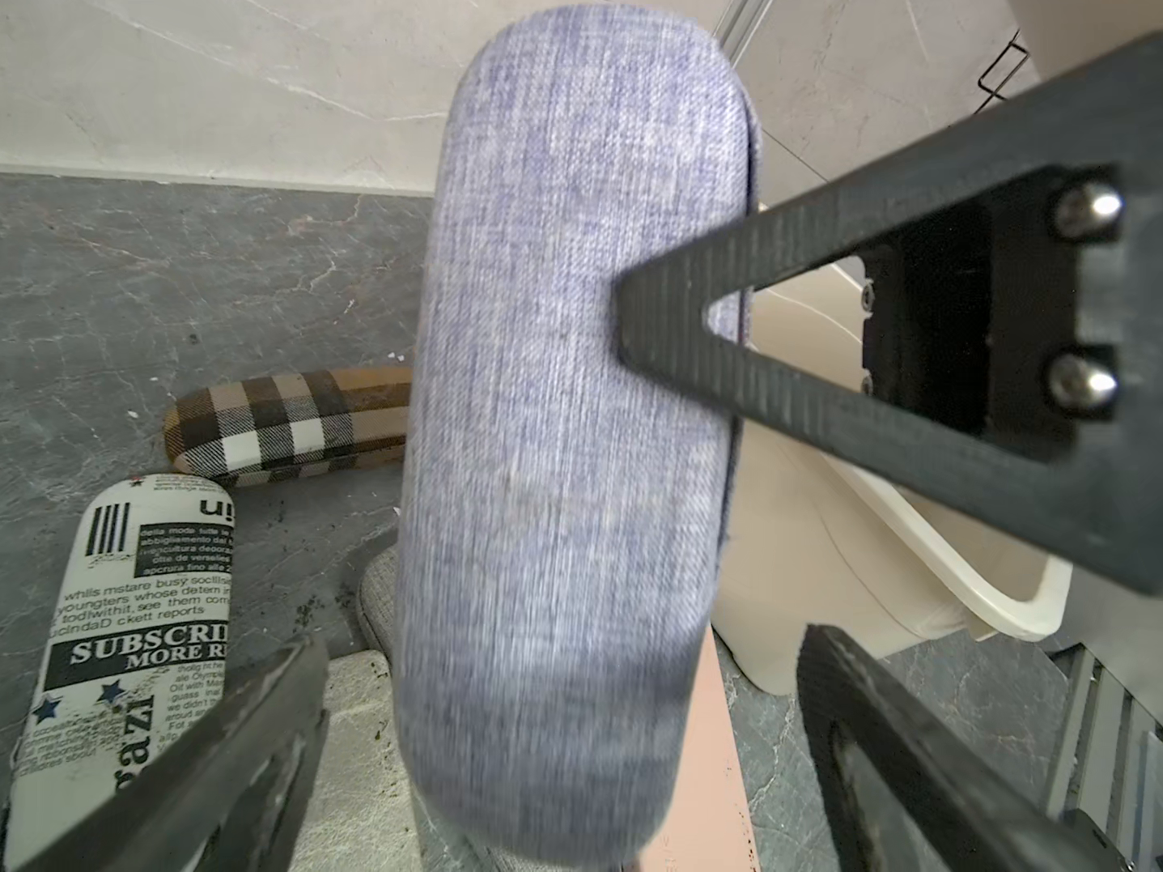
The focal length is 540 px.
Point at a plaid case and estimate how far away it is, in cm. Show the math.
Location: (273, 428)
Opposite edges: (283, 375), (298, 476)
Size in the image = √((298 - 283)² + (476 - 375)²) = 102 px
True size ≈ 5.9 cm
Distance = focal length · true size / size in the image = 540 · 5.9 / 102 = 31.2 cm
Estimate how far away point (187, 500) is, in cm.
26.3
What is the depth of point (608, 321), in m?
0.09
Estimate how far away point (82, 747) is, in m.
0.19
